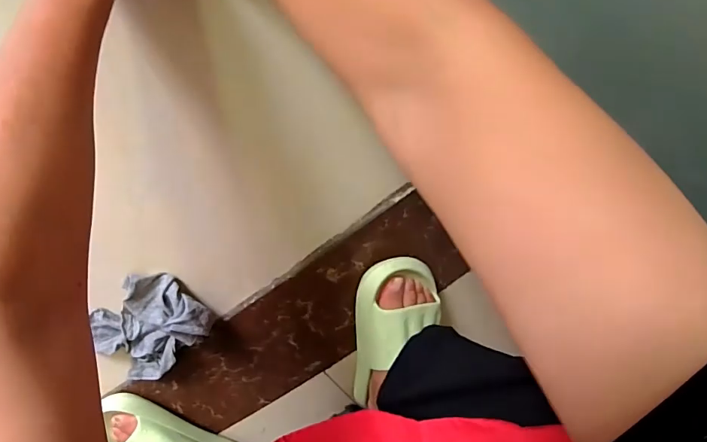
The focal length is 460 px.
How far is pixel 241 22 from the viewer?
391 mm

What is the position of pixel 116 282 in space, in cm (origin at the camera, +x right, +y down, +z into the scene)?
(-26.6, 7.0, 47.0)

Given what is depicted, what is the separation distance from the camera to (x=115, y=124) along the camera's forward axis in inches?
15.76

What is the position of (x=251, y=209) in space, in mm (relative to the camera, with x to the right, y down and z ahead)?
(-107, -12, 484)

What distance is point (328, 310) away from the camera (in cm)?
56.9

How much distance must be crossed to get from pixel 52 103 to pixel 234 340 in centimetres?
42.5

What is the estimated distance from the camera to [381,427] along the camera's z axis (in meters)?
0.424

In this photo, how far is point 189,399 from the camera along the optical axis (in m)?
0.566

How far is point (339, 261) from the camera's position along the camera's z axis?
1.785 ft

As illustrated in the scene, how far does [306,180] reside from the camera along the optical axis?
484 millimetres

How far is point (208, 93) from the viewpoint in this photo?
0.414m

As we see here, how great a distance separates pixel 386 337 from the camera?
0.546m

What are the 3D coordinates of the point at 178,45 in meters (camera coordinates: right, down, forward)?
(-0.158, -0.163, 0.383)
